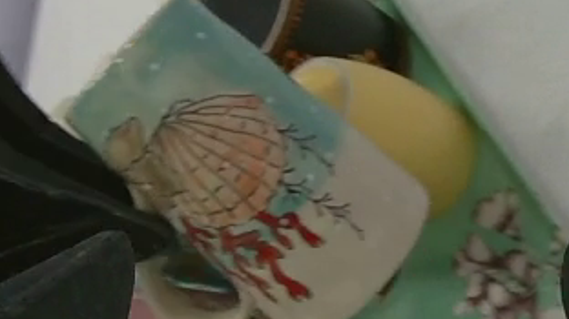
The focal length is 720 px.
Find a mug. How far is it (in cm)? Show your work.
Pixel: (268, 186)
Edges: (92, 82), (360, 307)
Size in the image = √((360 − 92)² + (307 − 82)²) = 350 px
Physical size ≈ 13.9 cm
Distance from the camera = focal length × physical size / size in the image = 720 × 13.9 / 350 = 28.6 cm
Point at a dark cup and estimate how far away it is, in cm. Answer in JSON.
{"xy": [285, 6], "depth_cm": 40.1}
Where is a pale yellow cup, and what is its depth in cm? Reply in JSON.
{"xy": [424, 133], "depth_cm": 39.3}
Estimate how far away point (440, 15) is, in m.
0.479
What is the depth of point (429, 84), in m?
0.463
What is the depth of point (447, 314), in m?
0.407
